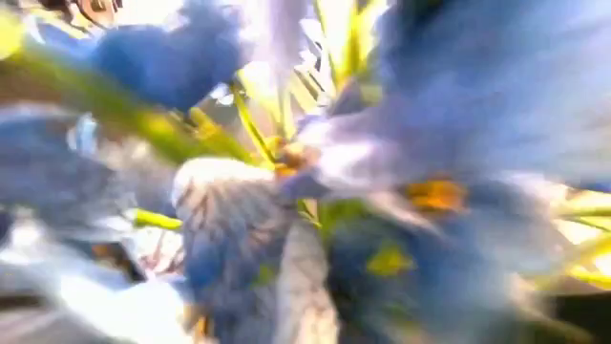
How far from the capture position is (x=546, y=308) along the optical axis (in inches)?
2.07

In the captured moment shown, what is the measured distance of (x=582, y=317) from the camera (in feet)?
0.16
